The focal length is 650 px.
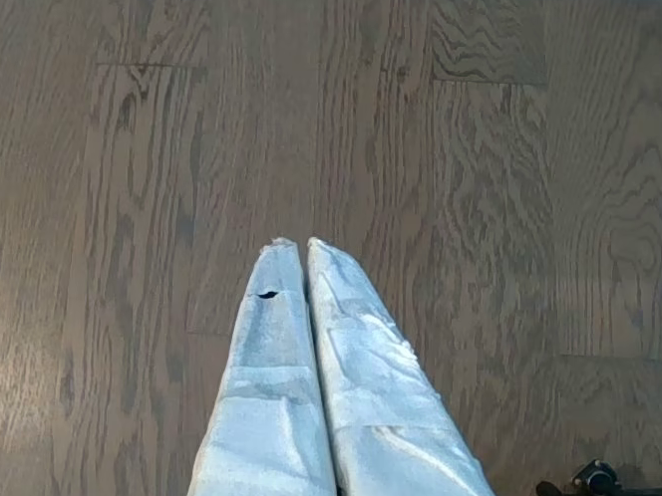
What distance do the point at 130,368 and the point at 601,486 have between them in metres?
0.455

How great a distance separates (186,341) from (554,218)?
1.414ft

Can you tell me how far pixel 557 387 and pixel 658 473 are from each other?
0.426 ft

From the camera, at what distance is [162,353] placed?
671mm

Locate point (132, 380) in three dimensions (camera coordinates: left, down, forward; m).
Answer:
(0.213, 0.142, 0.659)

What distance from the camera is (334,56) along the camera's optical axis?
79.3cm

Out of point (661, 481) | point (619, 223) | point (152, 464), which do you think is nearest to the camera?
point (152, 464)

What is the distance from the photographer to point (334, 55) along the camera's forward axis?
793 millimetres

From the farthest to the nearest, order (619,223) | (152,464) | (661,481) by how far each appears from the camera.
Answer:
(619,223), (661,481), (152,464)

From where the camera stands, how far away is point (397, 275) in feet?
2.382

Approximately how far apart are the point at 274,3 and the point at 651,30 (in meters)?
0.451

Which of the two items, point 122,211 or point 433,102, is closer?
point 122,211

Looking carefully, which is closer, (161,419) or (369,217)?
(161,419)

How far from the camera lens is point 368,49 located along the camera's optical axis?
800 mm

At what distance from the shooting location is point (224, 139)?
0.747 meters

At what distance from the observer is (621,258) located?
0.760m

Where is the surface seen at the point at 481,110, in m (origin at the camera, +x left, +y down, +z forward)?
(-0.168, -0.158, 0.793)

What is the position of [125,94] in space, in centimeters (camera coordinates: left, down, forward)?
(24.4, -18.1, 75.0)

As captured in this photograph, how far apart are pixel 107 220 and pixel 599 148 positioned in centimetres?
56.7

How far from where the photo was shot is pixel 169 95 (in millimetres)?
755

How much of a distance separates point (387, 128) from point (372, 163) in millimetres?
47

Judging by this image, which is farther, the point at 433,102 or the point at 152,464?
the point at 433,102

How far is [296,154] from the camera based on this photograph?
75.2 cm
